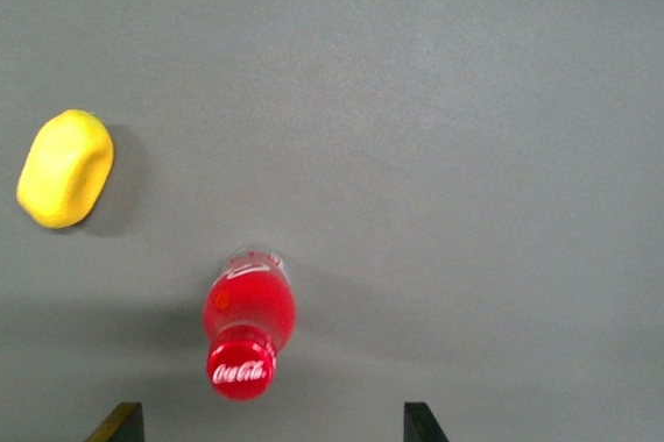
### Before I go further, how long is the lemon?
8.1 centimeters

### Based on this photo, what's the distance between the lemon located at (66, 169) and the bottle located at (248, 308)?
16.7 centimeters

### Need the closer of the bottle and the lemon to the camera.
the bottle

